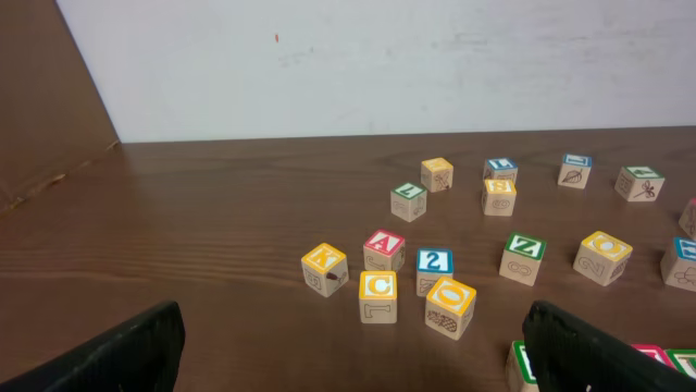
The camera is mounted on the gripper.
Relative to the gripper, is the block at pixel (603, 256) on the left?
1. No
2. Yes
1. No
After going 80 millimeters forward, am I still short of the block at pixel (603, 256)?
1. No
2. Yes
2. Yes
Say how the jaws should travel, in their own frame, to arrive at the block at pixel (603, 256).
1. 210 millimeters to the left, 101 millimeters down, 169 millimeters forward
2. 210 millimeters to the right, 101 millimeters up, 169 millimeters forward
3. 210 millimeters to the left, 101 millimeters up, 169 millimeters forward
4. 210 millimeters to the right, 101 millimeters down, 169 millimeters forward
4. 210 millimeters to the right, 101 millimeters down, 169 millimeters forward
